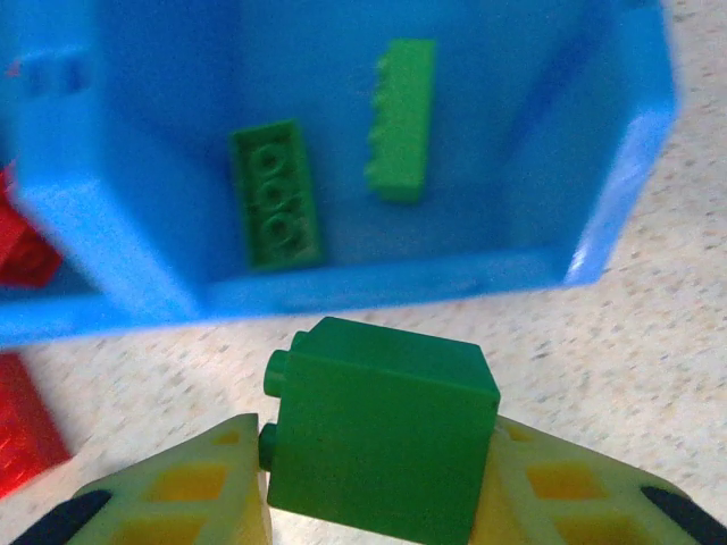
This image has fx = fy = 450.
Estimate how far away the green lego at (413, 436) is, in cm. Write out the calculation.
Actual size: about 3.7 cm
Opposite edges: (280, 410), (486, 451)
Size in pixels = sqrt((486 - 280)^2 + (451 - 410)^2) = 210 px
Depth = focal length * actual size / size in pixels = 450 * 3.7 / 210 = 7.9 cm
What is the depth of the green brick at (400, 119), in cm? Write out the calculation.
Actual size: about 2.3 cm
Opposite edges: (376, 117), (430, 122)
Size in pixels = sqrt((430 - 376)^2 + (122 - 117)^2) = 54 px
Depth = focal length * actual size / size in pixels = 450 * 2.3 / 54 = 19.2 cm
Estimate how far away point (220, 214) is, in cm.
18.6
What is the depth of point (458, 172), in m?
0.211
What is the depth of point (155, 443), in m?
0.218
